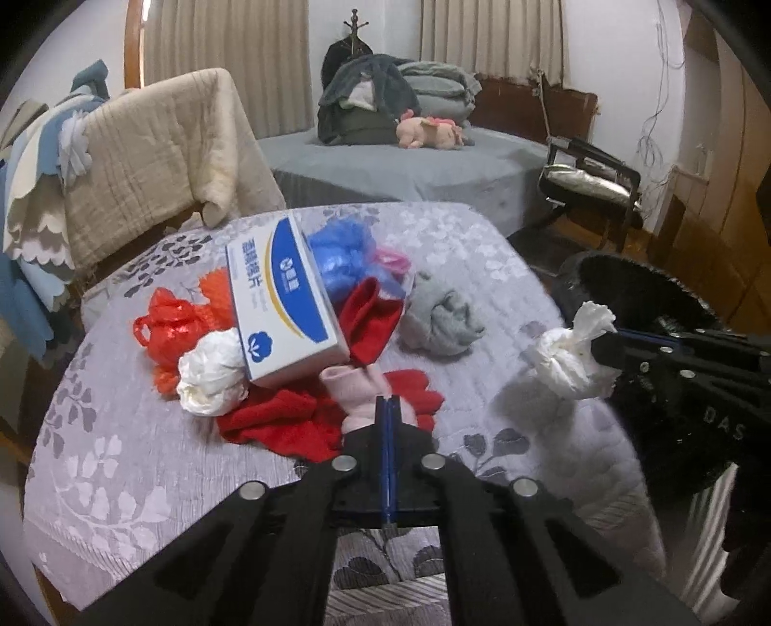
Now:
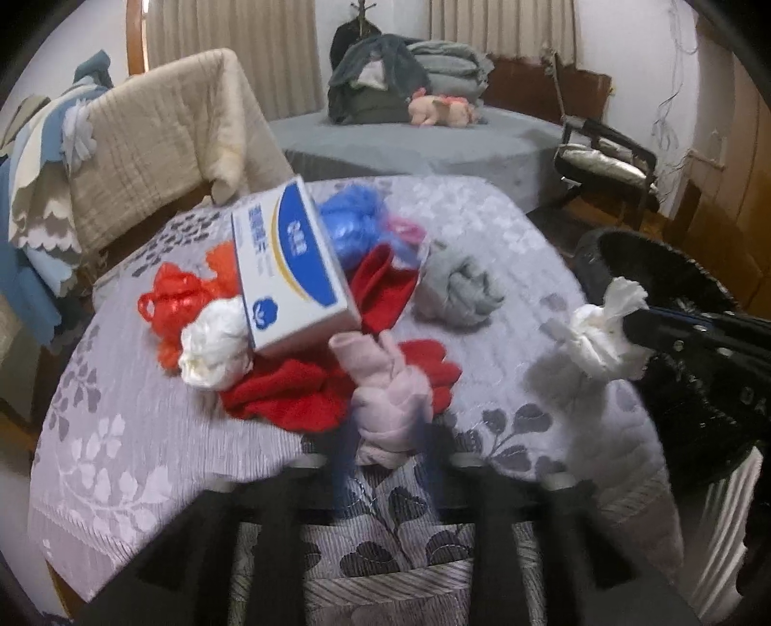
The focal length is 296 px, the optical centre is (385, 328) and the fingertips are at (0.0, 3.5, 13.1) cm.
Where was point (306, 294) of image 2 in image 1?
[298, 330]
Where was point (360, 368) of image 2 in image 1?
[350, 399]
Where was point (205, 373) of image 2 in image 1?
[203, 401]
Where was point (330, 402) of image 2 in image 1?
[321, 429]
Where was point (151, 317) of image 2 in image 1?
[147, 342]
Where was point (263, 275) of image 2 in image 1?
[258, 309]
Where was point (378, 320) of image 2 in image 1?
[365, 351]
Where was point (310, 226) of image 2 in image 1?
[301, 263]
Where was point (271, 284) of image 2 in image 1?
[265, 318]
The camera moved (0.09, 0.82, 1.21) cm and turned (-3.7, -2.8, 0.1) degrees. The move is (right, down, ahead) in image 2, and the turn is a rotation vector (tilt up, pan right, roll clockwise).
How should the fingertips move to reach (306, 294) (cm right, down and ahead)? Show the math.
In image 1: (298, 330)
Lens distortion: small
Without the rotation = (298, 330) rotated by (3.7, 2.8, -0.1) degrees = (313, 311)
Parallax in y = 311 - 294 = 17 px
Pixels from centre = 311 - 328 = -17 px
Depth = (focal length · move down - pixels from centre · move ahead) / parallax = (296 · 0.82 - (-17) · 1.21) / 17 = (242.72 - (-20.57)) / 17 = 263.29 / 17 = 15.5 cm
Right of the camera ≈ -4.3 cm
Down from the camera ≈ -1.8 cm
Offset = (right, down, depth) - fingertips = (-4.3, -1.8, 15.5) - (0.0, 3.5, 13.1) = (-4.3, -5.3, 2.4) cm
Between the fingers? no
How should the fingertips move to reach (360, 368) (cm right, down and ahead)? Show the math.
In image 1: (350, 399)
Lens distortion: too large to triangulate
Depth by eye ≈ 14.4 cm
Right of the camera = (x - centre x) · depth / focal length = (360 - 385) · 14.4 / 296 = -1.2 cm
Down from the camera = (y - centre y) · depth / focal length = (368 - 328) · 14.4 / 296 = 1.9 cm
Offset = (right, down, depth) - fingertips = (-1.2, 1.9, 14.4) - (0.0, 3.5, 13.1) = (-1.2, -1.6, 1.3) cm
Between the fingers? no
